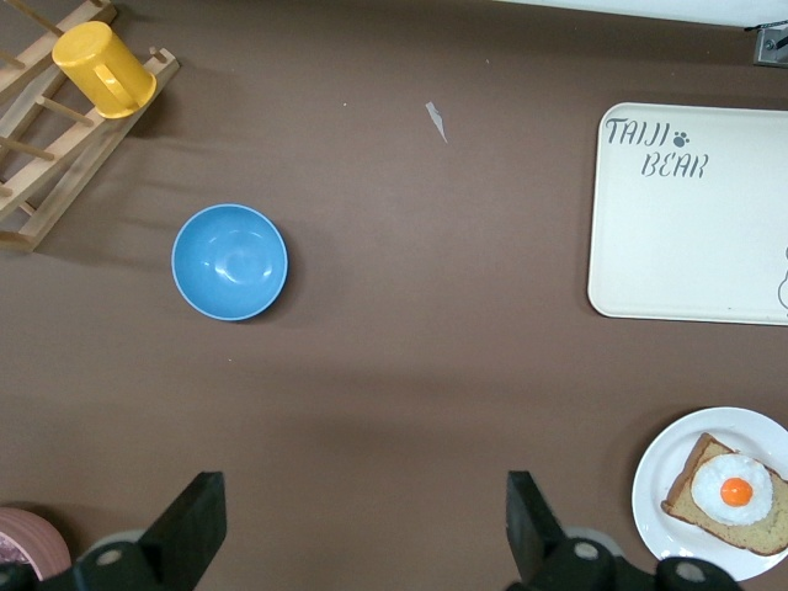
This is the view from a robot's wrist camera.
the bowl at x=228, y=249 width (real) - 13.3 centimetres
